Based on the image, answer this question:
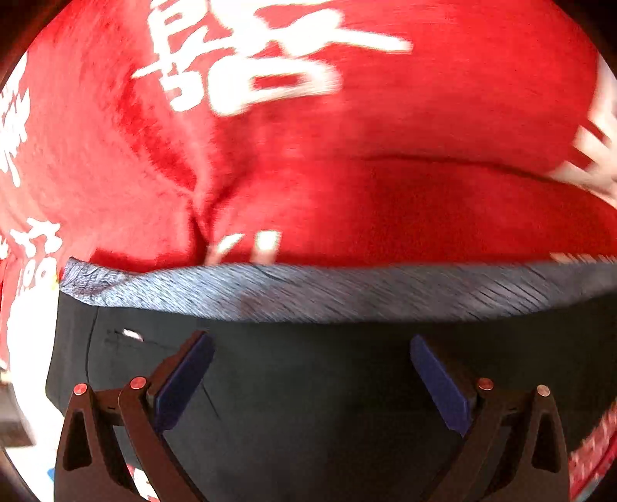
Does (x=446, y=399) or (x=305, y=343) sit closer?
(x=446, y=399)

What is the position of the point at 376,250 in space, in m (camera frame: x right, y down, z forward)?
(0.043, -0.008, 0.149)

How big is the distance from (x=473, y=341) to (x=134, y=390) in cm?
16.2

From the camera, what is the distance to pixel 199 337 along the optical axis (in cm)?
10.2

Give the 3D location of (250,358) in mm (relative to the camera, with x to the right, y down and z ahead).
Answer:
(-36, 58, 133)

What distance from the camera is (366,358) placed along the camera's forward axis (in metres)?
0.119

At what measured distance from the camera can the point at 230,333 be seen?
140 millimetres

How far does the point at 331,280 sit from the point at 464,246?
0.095 m

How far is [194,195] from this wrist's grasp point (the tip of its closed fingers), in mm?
139

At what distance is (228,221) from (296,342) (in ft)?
0.345

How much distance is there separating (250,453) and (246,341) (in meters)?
0.078

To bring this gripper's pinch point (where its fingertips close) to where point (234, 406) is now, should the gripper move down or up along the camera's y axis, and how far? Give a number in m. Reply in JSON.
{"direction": "down", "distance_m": 0.056}

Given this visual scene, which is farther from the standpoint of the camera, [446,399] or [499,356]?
[499,356]

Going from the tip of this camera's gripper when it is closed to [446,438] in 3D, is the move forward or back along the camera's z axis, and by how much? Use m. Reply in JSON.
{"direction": "back", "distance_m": 0.040}

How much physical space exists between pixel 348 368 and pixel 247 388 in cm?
6.3

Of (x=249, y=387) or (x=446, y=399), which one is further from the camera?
(x=249, y=387)

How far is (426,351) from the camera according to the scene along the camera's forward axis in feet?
0.300

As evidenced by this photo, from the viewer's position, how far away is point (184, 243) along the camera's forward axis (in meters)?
0.182

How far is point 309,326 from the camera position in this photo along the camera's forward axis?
0.131m

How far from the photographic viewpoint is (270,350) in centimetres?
13.2

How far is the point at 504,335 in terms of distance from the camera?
0.101m

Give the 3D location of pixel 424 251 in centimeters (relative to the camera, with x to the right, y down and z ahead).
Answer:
(7.4, -0.7, 14.3)

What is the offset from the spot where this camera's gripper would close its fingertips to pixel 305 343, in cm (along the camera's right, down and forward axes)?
(-0.2, 1.1, -0.2)

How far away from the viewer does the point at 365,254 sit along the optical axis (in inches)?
5.91

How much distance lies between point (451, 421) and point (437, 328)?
60 millimetres
